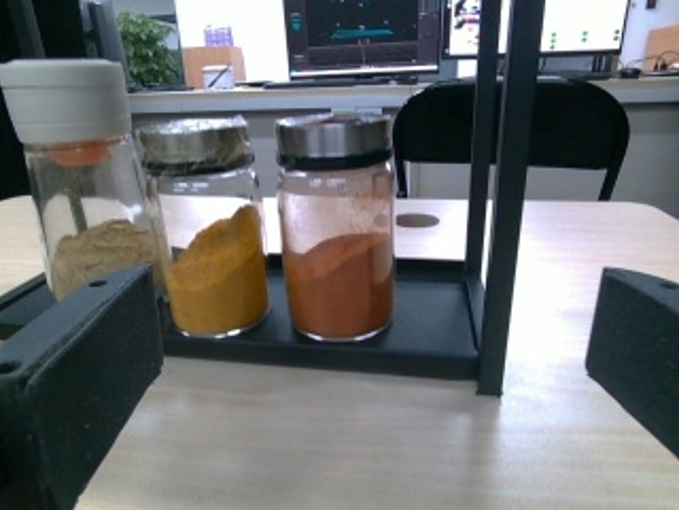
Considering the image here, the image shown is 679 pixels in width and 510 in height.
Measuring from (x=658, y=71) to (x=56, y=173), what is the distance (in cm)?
186.2

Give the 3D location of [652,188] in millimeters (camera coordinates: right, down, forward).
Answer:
(1004, -215, 1504)

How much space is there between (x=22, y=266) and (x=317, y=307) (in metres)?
0.306

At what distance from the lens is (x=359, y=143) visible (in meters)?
0.207

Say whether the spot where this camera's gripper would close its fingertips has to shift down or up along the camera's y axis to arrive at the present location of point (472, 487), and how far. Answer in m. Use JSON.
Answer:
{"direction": "down", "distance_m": 0.082}

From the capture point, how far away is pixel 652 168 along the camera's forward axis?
4.872 feet

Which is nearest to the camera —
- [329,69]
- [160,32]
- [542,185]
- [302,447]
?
[302,447]

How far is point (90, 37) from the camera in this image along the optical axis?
6.366ft

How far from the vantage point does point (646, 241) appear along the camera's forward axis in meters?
0.442

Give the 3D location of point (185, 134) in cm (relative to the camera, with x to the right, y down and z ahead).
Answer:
(-7.2, -5.6, 21.4)

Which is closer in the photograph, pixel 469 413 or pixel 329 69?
pixel 469 413

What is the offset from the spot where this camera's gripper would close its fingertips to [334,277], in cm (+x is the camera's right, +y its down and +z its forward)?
(-0.9, 0.4, 11.7)

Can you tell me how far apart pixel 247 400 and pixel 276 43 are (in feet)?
13.098

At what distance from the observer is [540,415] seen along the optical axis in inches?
8.56

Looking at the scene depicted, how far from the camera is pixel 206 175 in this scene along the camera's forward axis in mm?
223

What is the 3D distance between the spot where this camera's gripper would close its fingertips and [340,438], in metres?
0.118

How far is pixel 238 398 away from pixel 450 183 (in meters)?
1.407

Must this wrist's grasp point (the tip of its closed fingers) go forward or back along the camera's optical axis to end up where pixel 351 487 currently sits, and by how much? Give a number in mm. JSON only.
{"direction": "forward", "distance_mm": 66}

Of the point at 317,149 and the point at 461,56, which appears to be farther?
the point at 461,56

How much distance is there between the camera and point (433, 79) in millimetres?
1813

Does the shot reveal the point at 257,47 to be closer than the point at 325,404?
No

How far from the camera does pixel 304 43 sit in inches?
72.70

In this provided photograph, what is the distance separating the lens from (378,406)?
0.733 ft

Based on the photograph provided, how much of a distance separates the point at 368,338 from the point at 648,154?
158.5cm

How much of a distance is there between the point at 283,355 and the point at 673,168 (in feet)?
5.464

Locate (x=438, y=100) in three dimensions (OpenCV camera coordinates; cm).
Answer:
(20.0, -31.4, 94.9)

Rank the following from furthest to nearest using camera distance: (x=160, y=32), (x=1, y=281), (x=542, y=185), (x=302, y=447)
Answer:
(x=160, y=32), (x=542, y=185), (x=1, y=281), (x=302, y=447)
